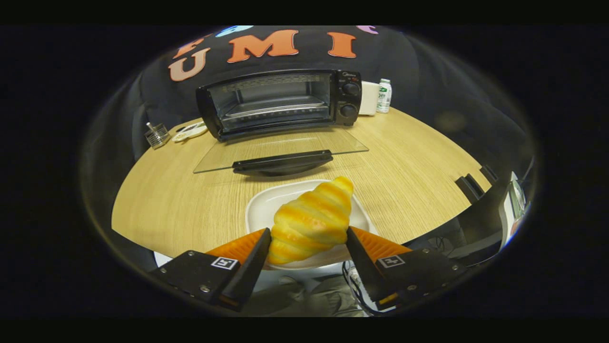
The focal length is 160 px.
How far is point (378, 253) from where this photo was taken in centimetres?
8.8

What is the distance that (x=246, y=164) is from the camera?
0.726 ft

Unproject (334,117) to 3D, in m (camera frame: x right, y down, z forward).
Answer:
(0.067, -0.175, 0.360)

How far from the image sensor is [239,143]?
349mm

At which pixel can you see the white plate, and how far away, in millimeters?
(260, 207), 209 millimeters

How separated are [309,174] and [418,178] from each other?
0.669 ft

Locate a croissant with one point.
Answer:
(312,221)

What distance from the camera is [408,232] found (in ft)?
0.55

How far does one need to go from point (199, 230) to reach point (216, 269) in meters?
0.17

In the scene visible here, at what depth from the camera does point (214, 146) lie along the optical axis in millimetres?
346

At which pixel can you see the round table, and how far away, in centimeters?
[408, 176], 24.0 centimeters

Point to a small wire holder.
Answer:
(157, 135)

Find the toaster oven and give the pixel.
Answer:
[280, 103]

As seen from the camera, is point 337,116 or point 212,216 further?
point 337,116

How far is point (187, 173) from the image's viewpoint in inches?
10.93

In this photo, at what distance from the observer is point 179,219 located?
0.20 metres

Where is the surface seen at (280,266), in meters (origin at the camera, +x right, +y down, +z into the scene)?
(-0.027, 0.098, 0.126)

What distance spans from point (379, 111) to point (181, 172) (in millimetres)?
728

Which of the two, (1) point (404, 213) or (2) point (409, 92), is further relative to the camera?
(2) point (409, 92)

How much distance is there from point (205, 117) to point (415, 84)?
4.288 ft

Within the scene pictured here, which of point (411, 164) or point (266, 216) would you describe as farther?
point (411, 164)

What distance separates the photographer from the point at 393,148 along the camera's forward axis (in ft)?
1.00

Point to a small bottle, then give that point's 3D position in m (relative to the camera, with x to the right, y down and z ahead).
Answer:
(384,95), at (0.310, -0.384, 0.489)
